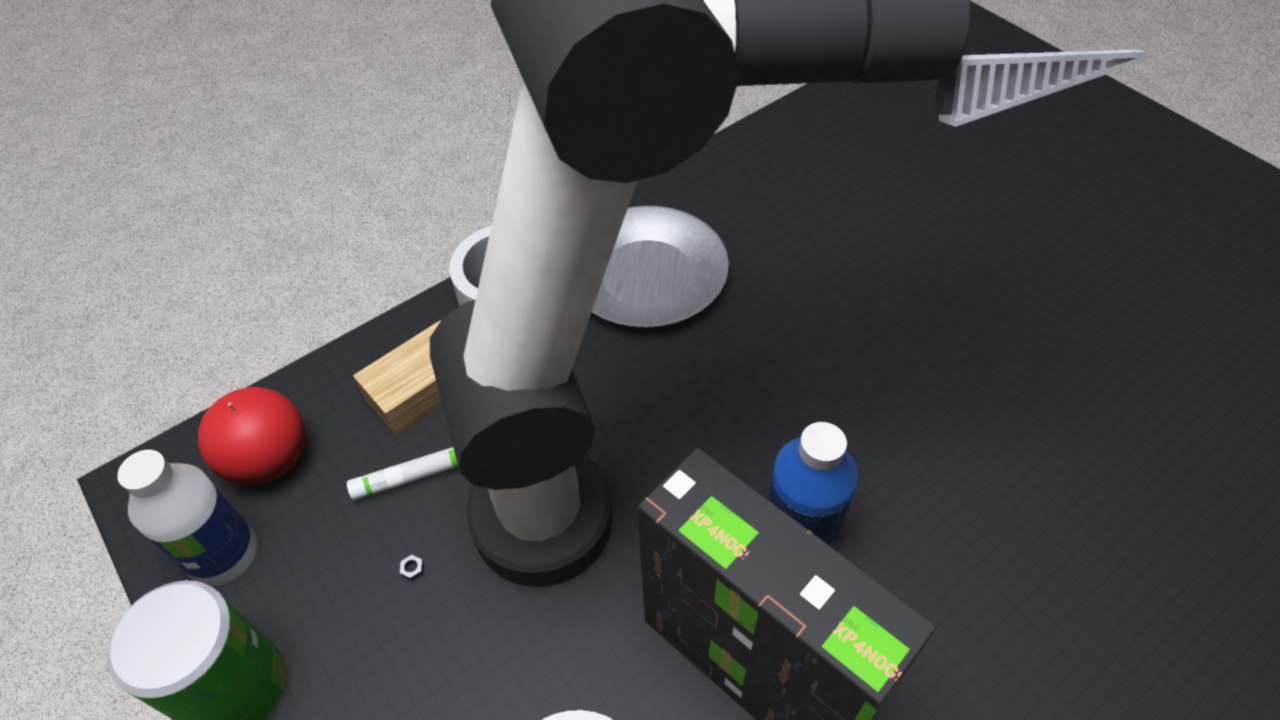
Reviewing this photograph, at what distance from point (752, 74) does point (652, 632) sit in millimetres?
403

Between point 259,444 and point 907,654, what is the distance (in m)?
0.501

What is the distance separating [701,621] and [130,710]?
4.005 ft

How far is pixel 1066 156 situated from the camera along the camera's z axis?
951 millimetres

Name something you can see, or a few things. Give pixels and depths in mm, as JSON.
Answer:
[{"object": "nut", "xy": [409, 562], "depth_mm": 689}, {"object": "bottle", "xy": [187, 518], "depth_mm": 617}]

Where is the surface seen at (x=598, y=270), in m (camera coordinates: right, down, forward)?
(-0.022, -0.047, 0.462)

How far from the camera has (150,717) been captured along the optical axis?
1367 millimetres

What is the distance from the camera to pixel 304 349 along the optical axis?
1789 mm

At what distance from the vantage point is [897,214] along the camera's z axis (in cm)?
90.6

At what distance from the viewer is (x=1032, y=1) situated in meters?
2.444

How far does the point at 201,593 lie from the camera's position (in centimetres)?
56.8

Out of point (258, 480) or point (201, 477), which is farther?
point (258, 480)

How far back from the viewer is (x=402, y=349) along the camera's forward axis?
0.776 meters

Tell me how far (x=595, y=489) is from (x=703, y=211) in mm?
356

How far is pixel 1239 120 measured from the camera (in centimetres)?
212.4

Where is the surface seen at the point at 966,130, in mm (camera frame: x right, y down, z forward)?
(362, -254, 981)

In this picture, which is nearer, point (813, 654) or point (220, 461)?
point (813, 654)

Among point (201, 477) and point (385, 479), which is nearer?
point (201, 477)
